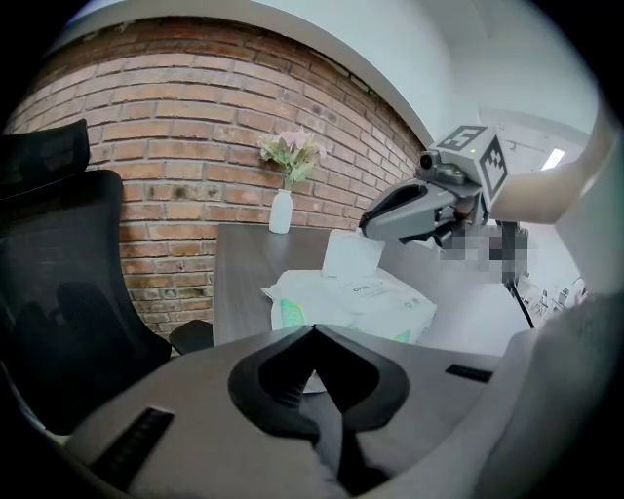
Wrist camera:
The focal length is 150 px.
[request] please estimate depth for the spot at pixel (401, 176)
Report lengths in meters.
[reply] 0.794 m
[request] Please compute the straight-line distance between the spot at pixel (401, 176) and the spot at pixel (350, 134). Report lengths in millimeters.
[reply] 490 mm
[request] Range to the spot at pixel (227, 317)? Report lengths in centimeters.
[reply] 13.0 cm
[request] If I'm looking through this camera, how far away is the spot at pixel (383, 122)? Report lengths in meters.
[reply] 0.566 m
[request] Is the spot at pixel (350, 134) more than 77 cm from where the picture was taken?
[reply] no
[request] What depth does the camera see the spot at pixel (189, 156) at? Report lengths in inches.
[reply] 11.6 in
